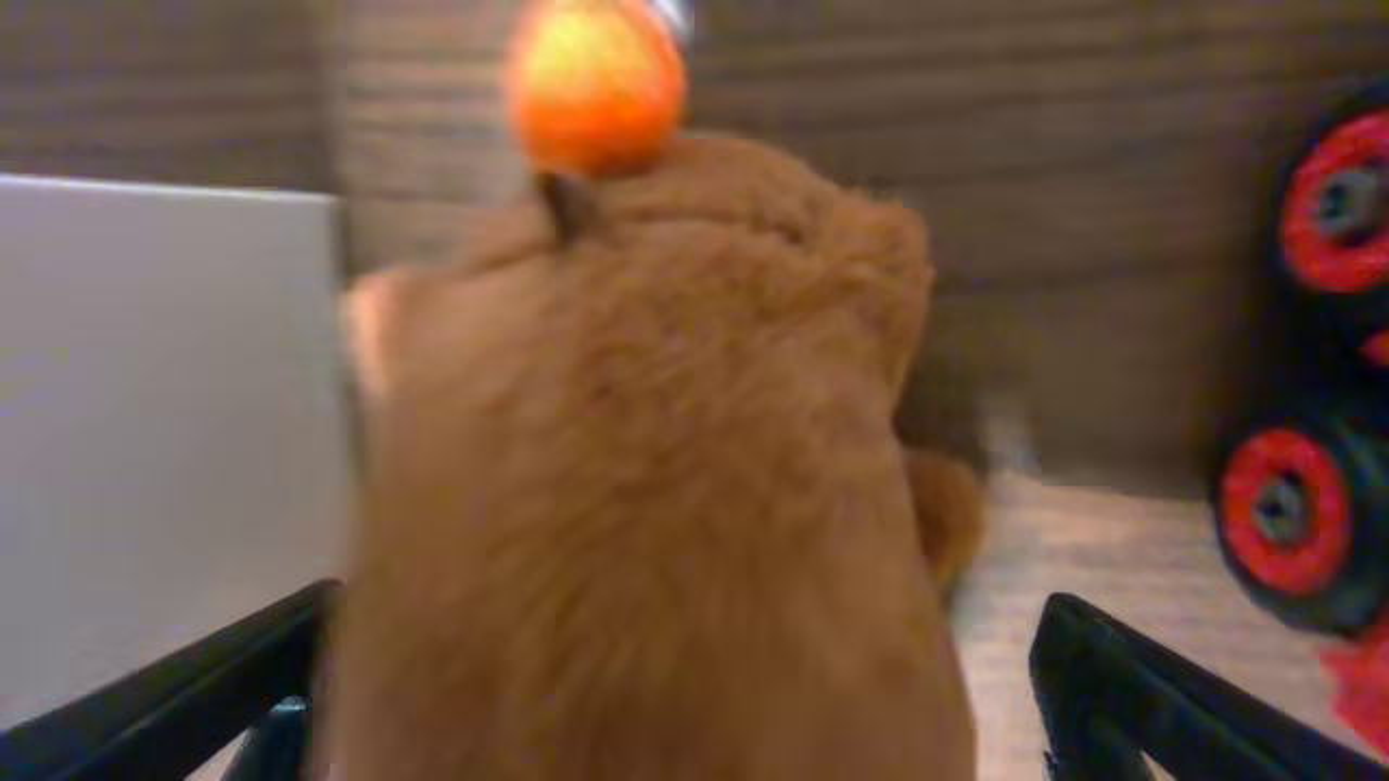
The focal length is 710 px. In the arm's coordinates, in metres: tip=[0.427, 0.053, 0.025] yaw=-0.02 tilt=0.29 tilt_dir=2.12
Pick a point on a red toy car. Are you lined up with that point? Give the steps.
Red toy car: at (1314, 434)
Spot straight below the gripper: (718, 543)
Offset right in the image ≈ 0.081 m
Offset up in the image ≈ 0.029 m
Image right, in the arm's axes = (cos(yaw), sin(yaw)) = (cos(-0.02), sin(-0.02)) = (1.000, -0.020)
Image up, in the arm's axes = (-sin(yaw), cos(yaw)) = (0.020, 1.000)
Move = offset right × image right + offset up × image up = 0.081 × (1.000, -0.020) + 0.029 × (0.020, 1.000) = (0.082, 0.027) m
Goal = tip + move = (0.427, 0.053) + (0.082, 0.027) = (0.509, 0.080) m
Distance to move = √(0.082² + 0.027²) = 0.086 m
Lined up (within 0.02 m)? 0.086 ≥ 0.02, so no
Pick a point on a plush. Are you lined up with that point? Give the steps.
Plush: at (650, 500)
Spot straight below the gripper: (718, 543)
Offset right in the image ≈ -0.003 m
Offset up in the image ≈ 0.024 m
Image right, in the arm's axes = (cos(yaw), sin(yaw)) = (cos(-0.02), sin(-0.02)) = (1.000, -0.020)
Image up, in the arm's axes = (-sin(yaw), cos(yaw)) = (0.020, 1.000)
Move = offset right × image right + offset up × image up = -0.003 × (1.000, -0.020) + 0.024 × (0.020, 1.000) = (-0.003, 0.024) m
Goal = tip + move = (0.427, 0.053) + (-0.003, 0.024) = (0.424, 0.077) m
Distance to move = √((-0.003)² + 0.024²) = 0.024 m
Lined up (within 0.02 m)? 0.024 ≥ 0.02, so no
